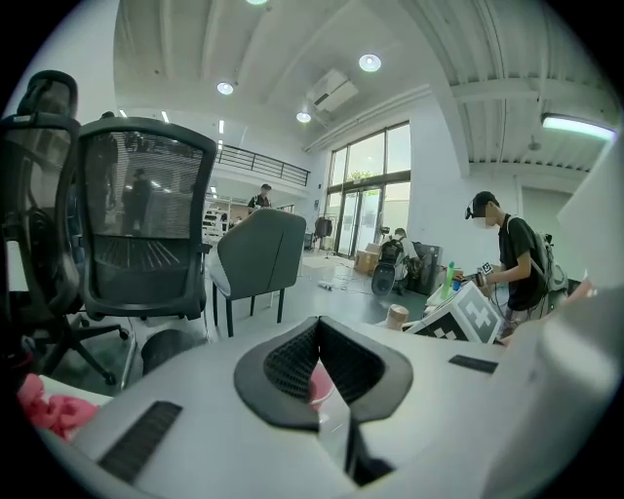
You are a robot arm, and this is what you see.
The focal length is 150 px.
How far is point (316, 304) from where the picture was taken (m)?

1.46

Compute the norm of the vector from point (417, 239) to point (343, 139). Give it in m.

4.08

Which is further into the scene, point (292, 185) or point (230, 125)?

point (292, 185)

